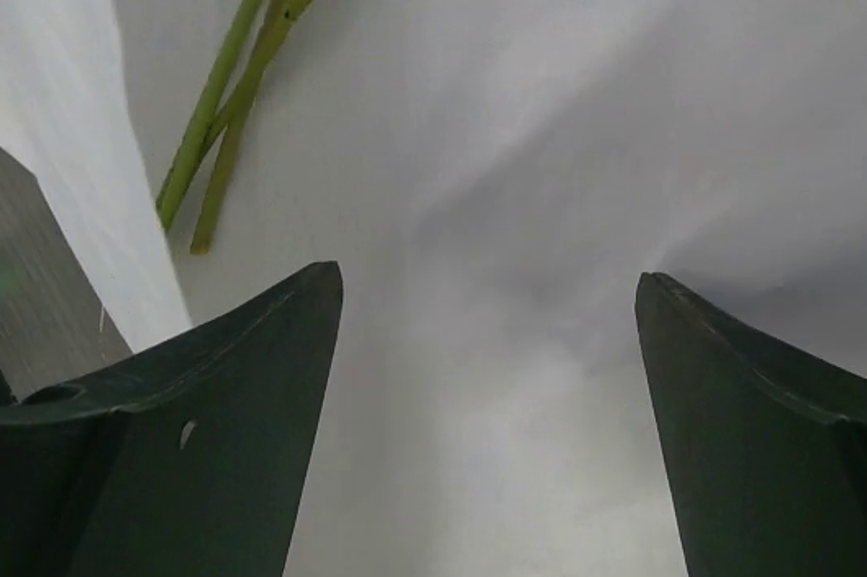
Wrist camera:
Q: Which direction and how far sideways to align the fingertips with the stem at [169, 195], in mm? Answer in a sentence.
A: The side-to-side move that centers the gripper on the stem at [169, 195] is 116 mm to the left.
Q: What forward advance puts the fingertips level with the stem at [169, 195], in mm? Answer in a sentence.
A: To be level with the stem at [169, 195], the gripper must still advance 69 mm.
